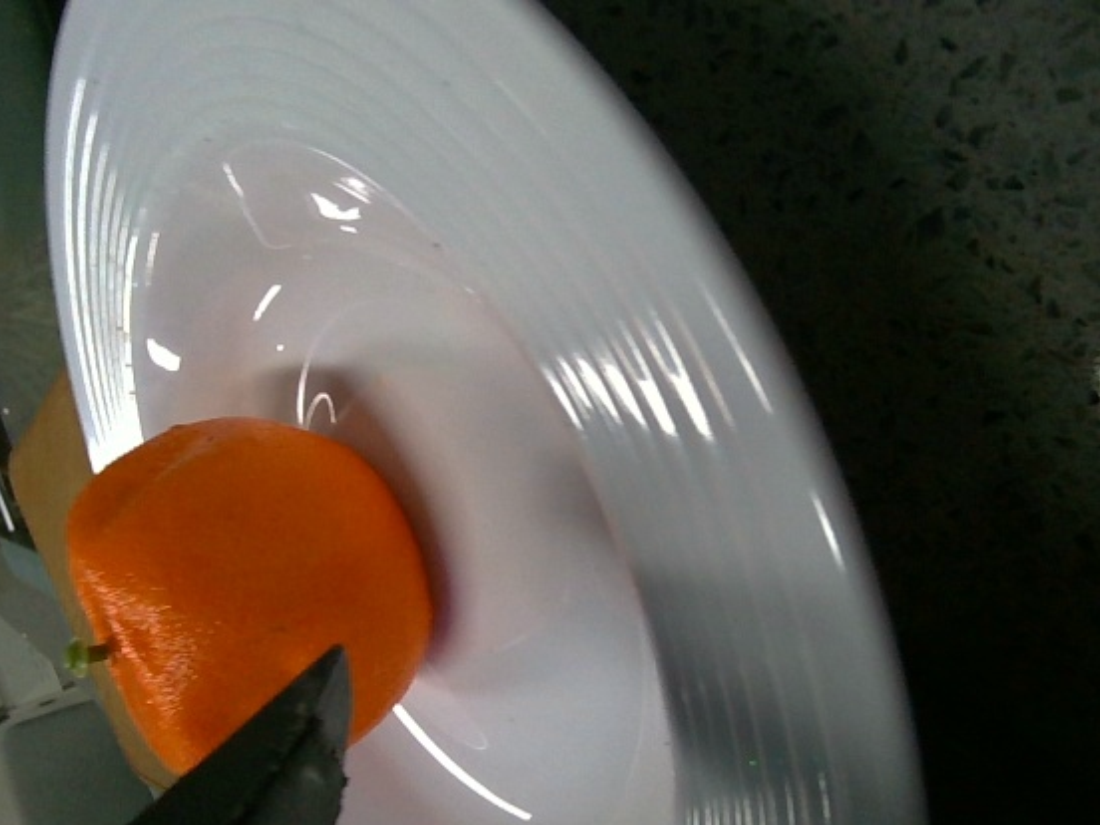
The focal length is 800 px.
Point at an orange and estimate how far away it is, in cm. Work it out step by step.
Pixel: (240, 547)
Endpoints: (109, 649), (407, 525)
Size in the image = √((407 − 109)² + (649 − 525)²) = 323 px
Real size ≈ 5.6 cm
Distance from the camera = focal length × real size / size in the image = 800 × 5.6 / 323 = 13.9 cm
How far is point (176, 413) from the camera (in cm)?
18.7
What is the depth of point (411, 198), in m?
0.085
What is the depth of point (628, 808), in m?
0.127
